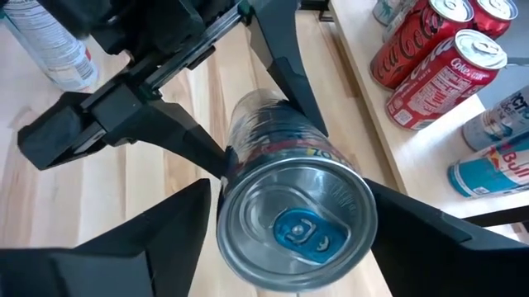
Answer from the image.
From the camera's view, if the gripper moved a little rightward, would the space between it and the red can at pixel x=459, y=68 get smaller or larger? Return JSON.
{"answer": "smaller"}
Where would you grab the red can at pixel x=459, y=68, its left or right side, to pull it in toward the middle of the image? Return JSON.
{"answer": "left"}
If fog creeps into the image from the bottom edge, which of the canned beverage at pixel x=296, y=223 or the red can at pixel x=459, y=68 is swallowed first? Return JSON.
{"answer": "the canned beverage"}
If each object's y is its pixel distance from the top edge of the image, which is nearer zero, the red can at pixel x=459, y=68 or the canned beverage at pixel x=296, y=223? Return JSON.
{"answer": "the red can"}
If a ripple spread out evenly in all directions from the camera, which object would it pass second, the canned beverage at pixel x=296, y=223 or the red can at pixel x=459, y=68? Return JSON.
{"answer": "the red can"}
